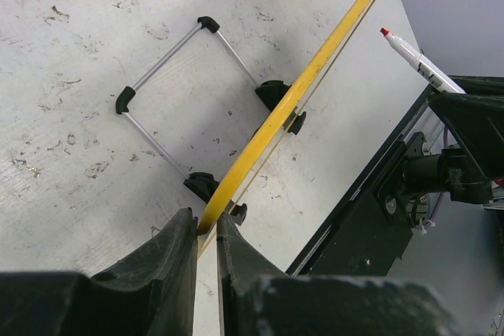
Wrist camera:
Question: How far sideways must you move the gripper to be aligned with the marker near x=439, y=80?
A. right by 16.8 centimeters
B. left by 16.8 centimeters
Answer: A

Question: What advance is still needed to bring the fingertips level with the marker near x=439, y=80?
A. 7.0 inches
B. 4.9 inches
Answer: B

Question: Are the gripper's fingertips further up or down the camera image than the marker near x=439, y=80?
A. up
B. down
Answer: B

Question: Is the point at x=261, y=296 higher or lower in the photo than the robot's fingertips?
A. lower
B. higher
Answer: A

